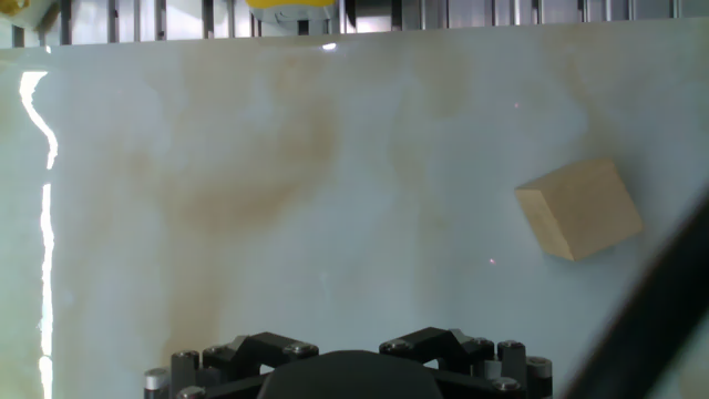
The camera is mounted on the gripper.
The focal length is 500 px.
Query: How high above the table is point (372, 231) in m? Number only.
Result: 0.000
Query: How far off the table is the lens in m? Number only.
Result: 0.424
